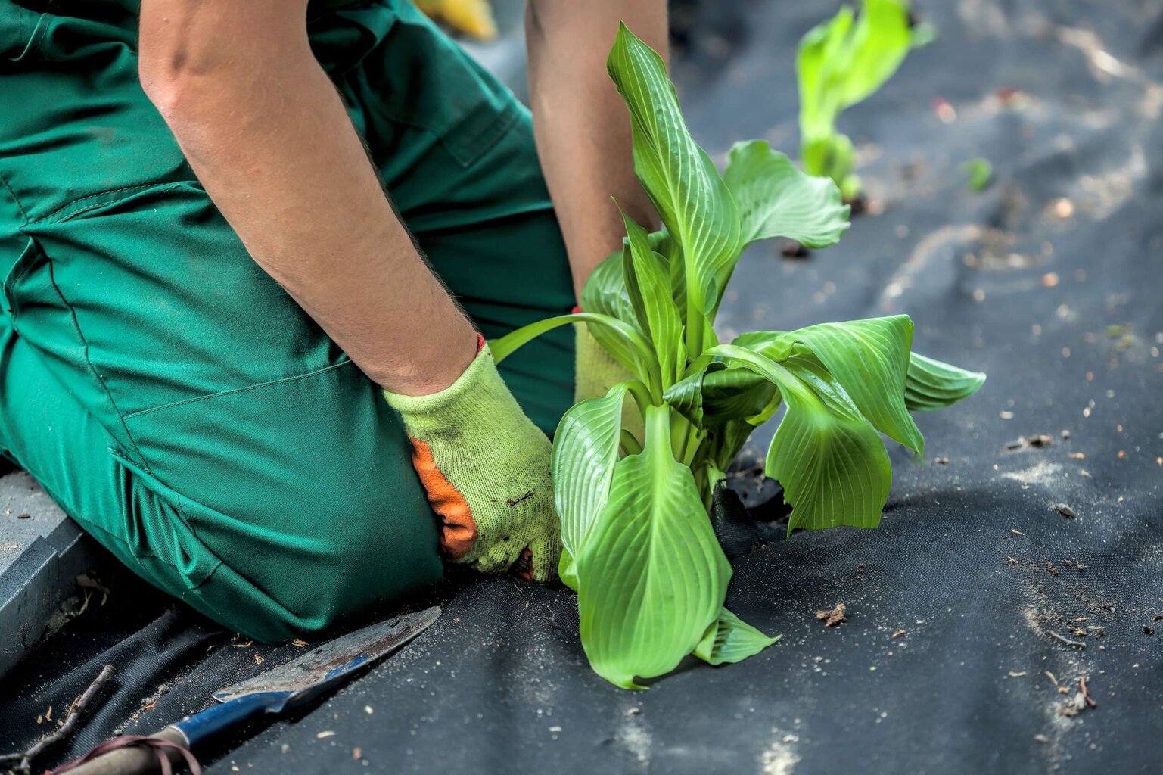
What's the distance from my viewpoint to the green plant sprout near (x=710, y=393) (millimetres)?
Estimated at 924 millimetres.

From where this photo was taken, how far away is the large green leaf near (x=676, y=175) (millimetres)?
913 millimetres or so.

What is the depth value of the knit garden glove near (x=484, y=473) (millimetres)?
That's 945 millimetres.

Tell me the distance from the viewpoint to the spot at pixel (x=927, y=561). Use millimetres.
918 millimetres, roughly.

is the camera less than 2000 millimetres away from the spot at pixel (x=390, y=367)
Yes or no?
Yes.

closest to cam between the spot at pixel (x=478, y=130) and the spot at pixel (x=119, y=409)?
Pretty sure it's the spot at pixel (x=119, y=409).

